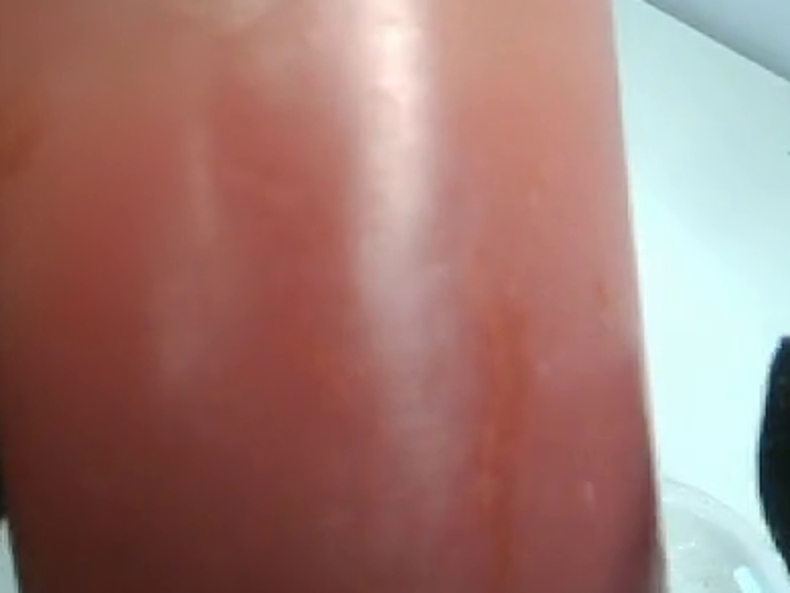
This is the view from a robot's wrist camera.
Prompt: how much to nudge the hand left or right for the bottle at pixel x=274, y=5
A rough figure will do.
Response: left: 1 centimeter

Prompt: For the bottle, give the up-or-down offset from the gripper's boresight in the wrist image. A rough figure will do.
Response: up: 6 centimeters

